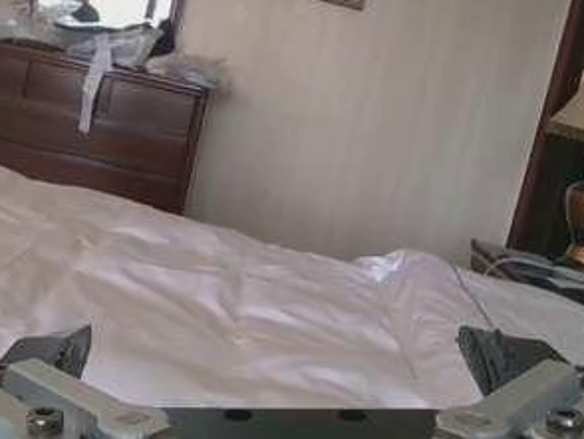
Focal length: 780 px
[request] If you measured straight from the spot at pixel x=368, y=207 to the spot at pixel x=396, y=304 with a ruler, what would you get?
[reply] 238 centimeters
[request] In this picture, how far from the camera is the spot at pixel x=233, y=146?
[reply] 378 centimeters
[request] depth from camera for the spot at pixel x=308, y=261
[reply] 180 centimeters
[request] Let me know the depth of the spot at pixel x=88, y=263.
[reply] 131 centimeters
[request] Would the spot at pixel x=90, y=136 be more than 100 centimeters from the camera in this shot? True or false?
[reply] True
[request] Which is nearer to us in this shot, the spot at pixel x=396, y=304 or the spot at pixel x=521, y=64?
[reply] The spot at pixel x=396, y=304
[request] If you measured straight from the spot at pixel x=308, y=261 to the spot at pixel x=88, y=263 with a ruler, what would you get?
[reply] 63 centimeters
